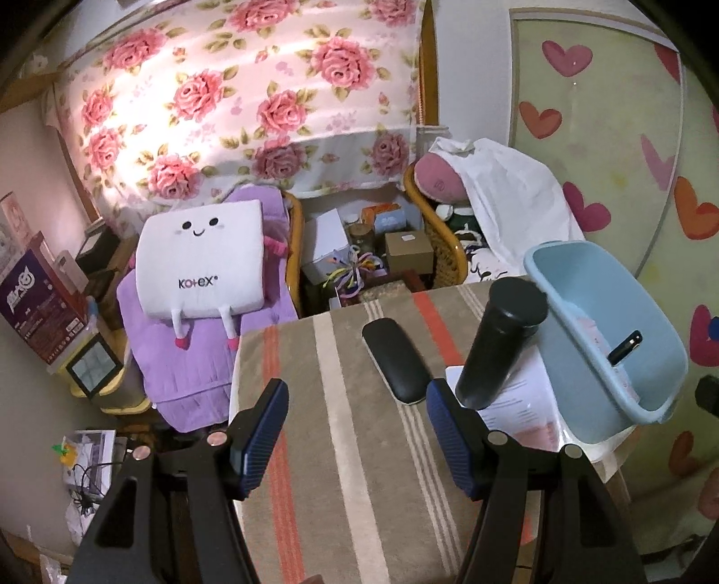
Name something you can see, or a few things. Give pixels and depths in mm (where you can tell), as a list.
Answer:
- white Kotex cushion (200, 261): 594 mm
- purple-covered chair (198, 360): 624 mm
- white cloth (508, 198): 695 mm
- striped table (342, 449): 347 mm
- black glasses case (396, 362)
- light blue basin (611, 333)

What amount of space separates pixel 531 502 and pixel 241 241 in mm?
759

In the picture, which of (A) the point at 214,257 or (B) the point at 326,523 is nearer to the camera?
(B) the point at 326,523

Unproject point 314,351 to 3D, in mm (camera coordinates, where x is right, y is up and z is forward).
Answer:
(-68, -70, 468)

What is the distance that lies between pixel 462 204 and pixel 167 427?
1.15 meters

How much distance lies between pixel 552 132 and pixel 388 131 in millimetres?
657

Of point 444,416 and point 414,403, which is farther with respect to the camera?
point 414,403

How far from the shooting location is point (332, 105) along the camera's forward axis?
73.7 cm

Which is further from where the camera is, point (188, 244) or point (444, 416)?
point (188, 244)

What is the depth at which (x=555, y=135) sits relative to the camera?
68.1 cm

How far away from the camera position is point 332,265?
0.77m

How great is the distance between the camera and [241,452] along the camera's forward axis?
0.07 metres

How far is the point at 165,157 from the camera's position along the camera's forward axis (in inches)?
26.99

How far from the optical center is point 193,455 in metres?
0.07

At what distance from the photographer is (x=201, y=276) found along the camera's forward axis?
0.59m

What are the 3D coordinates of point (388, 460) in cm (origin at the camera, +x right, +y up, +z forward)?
(4.5, -20.1, 33.2)

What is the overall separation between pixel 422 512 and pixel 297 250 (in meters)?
0.64

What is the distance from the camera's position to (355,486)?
0.31 metres
